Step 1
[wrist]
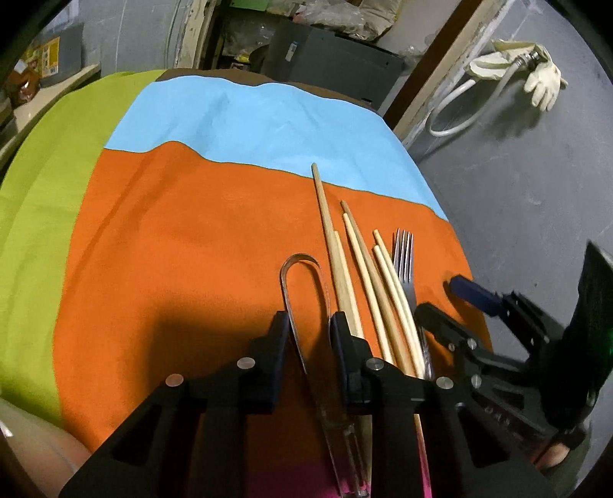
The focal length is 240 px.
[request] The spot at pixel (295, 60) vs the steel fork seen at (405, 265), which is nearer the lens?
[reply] The steel fork seen at (405, 265)
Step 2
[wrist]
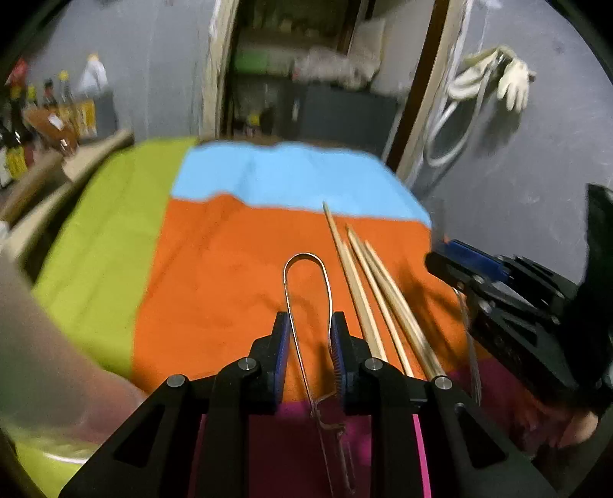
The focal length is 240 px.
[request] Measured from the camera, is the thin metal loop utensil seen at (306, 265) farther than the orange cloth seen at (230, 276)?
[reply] Yep
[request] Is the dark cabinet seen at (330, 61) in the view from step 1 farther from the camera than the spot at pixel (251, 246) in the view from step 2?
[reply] Yep
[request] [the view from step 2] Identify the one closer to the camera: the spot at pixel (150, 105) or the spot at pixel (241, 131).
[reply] The spot at pixel (150, 105)
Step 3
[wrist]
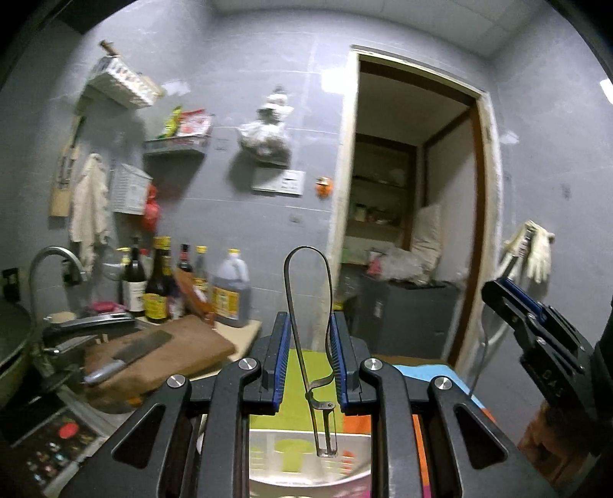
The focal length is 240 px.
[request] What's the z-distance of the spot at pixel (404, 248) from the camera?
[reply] 2020 mm
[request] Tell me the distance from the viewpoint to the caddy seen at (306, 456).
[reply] 204 mm
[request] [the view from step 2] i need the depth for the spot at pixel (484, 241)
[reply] 622 mm
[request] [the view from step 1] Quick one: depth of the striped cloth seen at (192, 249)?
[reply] 116 mm
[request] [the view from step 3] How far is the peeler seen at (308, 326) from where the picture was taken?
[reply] 832 mm
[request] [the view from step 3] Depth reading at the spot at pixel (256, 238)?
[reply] 802 mm
